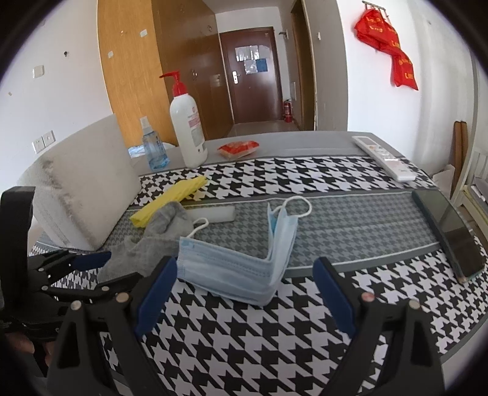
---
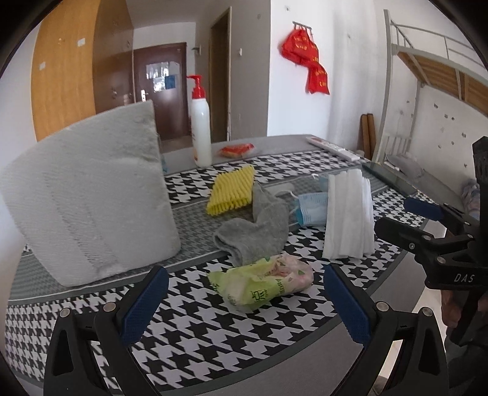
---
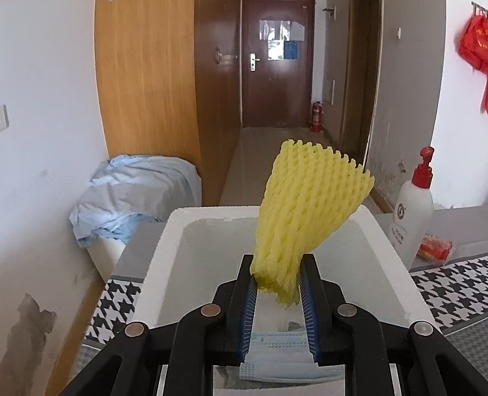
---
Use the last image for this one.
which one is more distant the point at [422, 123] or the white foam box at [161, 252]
point at [422, 123]
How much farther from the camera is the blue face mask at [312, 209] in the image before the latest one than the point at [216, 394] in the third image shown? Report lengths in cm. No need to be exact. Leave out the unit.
14
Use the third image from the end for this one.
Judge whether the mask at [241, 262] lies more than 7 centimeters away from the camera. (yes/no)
Yes
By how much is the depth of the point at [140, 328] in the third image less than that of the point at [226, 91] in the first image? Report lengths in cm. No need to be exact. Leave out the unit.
297
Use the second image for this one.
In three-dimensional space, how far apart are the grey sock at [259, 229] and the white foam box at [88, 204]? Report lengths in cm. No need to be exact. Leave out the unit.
18
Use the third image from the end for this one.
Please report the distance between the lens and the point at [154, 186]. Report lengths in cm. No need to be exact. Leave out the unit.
32
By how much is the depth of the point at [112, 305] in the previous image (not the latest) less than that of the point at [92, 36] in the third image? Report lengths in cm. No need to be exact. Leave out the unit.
91
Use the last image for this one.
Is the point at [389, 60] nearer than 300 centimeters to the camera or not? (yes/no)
Yes
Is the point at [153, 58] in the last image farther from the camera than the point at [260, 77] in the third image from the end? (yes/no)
No
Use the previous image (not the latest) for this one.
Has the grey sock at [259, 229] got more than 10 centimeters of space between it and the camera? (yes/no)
Yes
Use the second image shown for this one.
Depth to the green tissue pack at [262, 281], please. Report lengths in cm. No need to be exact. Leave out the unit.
14
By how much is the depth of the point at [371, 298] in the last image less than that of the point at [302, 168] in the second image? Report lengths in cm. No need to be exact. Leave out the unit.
23
